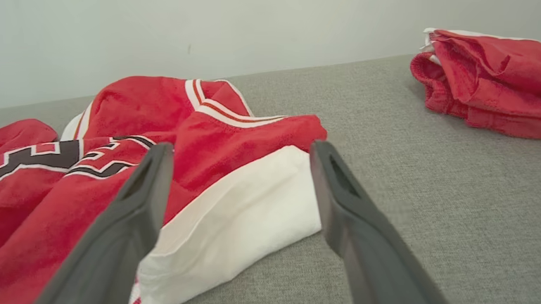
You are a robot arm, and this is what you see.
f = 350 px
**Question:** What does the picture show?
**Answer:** A two-fingered gripper is over a red and white garment on a grey surface, with another folded red item at the top right.

**Question:** Tell me the distance from the viewpoint to the point @ (233, 222). (Unit: inches) No need to be exact. Use a full sentence.
**Answer:** The scene depth at the point @ (233, 222) is 8in.

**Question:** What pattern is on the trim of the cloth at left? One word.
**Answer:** Stripes

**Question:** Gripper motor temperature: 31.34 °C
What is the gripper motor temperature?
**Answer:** 31.34 °C

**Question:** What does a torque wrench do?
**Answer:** It tightens a fastener to a set torque.

**Question:** How far is point (45, 243) from where the picture was taken (inches)? No need to be exact. Use a full sentence.
**Answer:** The depth of point (45, 243) is 7in.

**Question:** ok so point (389, 50) and point (527, 153), which one is further away from the camera in this shot
Use a full sentence.
**Answer:** From the camera's viewpoint, the farther of point (389, 50) and point (527, 153) is point (389, 50).

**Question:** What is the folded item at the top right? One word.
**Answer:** Clothing

**Question:** Estimate how far point (389, 50) lies from the point @ (233, 222) in the physical scene. (Unit: inches) No need to be exact. Use a full sentence.
**Answer:** The actual distance between the point @ (233, 222) and point (389, 50) is close to 20in.

